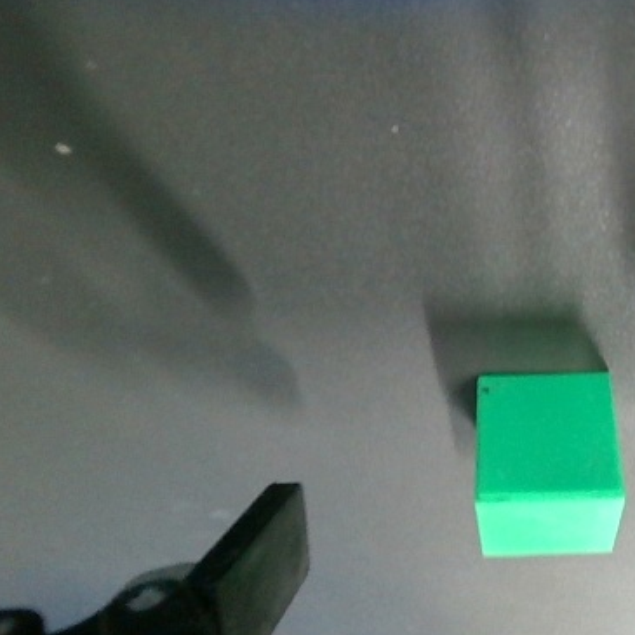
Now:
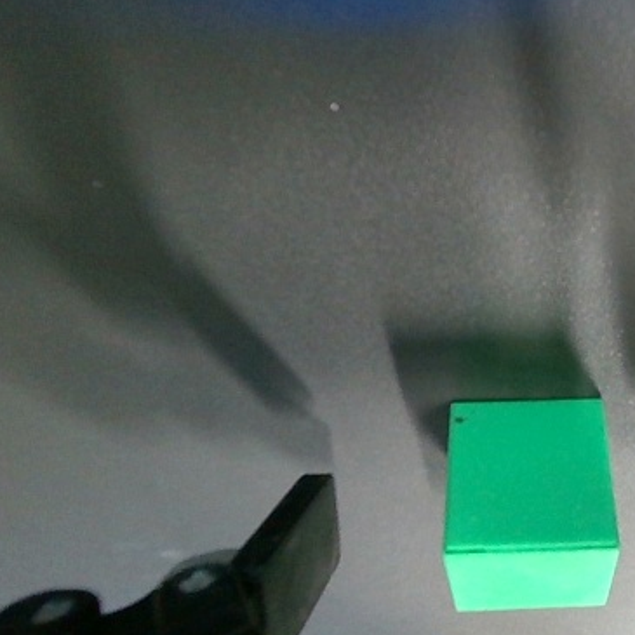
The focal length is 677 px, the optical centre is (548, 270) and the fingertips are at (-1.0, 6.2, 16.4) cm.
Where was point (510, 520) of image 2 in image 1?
[531, 474]
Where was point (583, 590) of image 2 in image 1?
[593, 537]
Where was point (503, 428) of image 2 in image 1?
[524, 399]
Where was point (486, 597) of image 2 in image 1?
[509, 543]
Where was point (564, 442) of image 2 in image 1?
[577, 410]
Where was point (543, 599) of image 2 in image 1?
[558, 545]
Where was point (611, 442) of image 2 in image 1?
[617, 410]
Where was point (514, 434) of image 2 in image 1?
[533, 402]
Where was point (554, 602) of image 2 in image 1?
[567, 549]
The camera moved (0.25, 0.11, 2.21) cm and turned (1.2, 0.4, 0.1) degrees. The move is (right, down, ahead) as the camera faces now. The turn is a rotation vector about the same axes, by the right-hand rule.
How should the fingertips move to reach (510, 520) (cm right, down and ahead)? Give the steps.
Match in image 1: (531, 474)
Lens distortion: small
Corrected for the turn = (531, 474) rotated by (-1.2, -0.4, -0.1) degrees = (527, 490)
Parallax in y = 490 - 520 = -30 px
Pixels from centre = 490 - 270 = 220 px
Depth = (focal length · move down - pixels from centre · move ahead) / parallax = (677 · 0.11 - 220 · 2.21) / (-30) = (74.47 - 486.2) / (-30) = -411.73 / (-30) = 13.7 cm
Right of the camera = (x - centre x) · depth / focal length = (510 - 548) · 13.7 / 677 = -0.8 cm
Down from the camera = (y - centre y) · depth / focal length = (520 - 270) · 13.7 / 677 = 5.1 cm
From the fingertips = (right, down, depth) - fingertips = (-0.8, 5.1, 13.7) - (-1.0, 6.2, 16.4) = (0.2, -1.1, -2.7) cm
Would closing now pinch that exact spot? maybe
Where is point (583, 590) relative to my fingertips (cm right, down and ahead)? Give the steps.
Match in image 1: (593, 537)
Lens distortion: small
Corrected for the turn = (593, 537) rotated by (-1.2, -0.4, -0.1) degrees = (589, 553)
Parallax in y = 553 - 590 = -37 px
Pixels from centre = 553 - 270 = 283 px
Depth = (focal length · move down - pixels from centre · move ahead) / parallax = (677 · 0.11 - 283 · 2.21) / (-37) = (74.47 - 625.43) / (-37) = -550.96 / (-37) = 14.9 cm
Right of the camera = (x - centre x) · depth / focal length = (583 - 548) · 14.9 / 677 = 0.8 cm
Down from the camera = (y - centre y) · depth / focal length = (590 - 270) · 14.9 / 677 = 7.0 cm
From the fingertips = (right, down, depth) - fingertips = (0.8, 7.0, 14.9) - (-1.0, 6.2, 16.4) = (1.8, 0.8, -1.5) cm
Would closing now pinch that exact spot? yes
